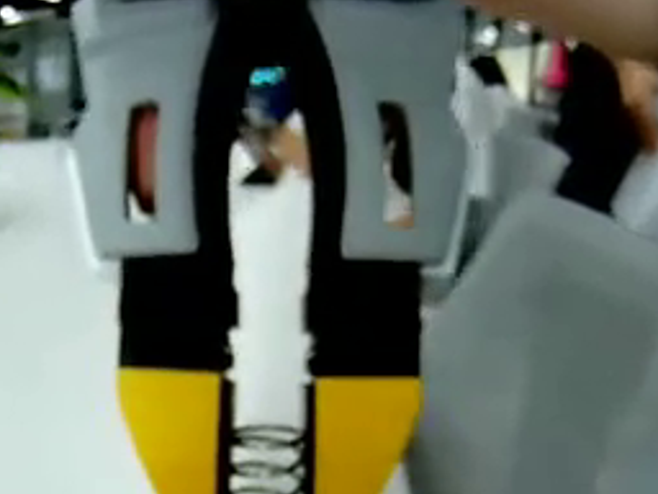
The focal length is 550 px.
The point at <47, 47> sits 451.1 centimetres from the camera.
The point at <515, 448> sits 22.5 centimetres from the camera.
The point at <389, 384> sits 10.0 centimetres from the camera.
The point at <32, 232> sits 59.1 centimetres from the camera.
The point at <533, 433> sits 22.2 centimetres from the camera.
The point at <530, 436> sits 22.3 centimetres from the camera.
